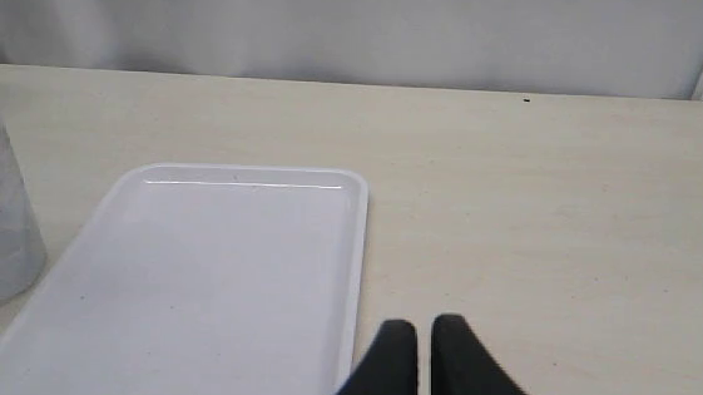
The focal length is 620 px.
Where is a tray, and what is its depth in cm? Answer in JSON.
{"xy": [191, 325], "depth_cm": 38.5}
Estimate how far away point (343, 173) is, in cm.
51.6
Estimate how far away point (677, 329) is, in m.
0.393
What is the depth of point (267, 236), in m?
0.463
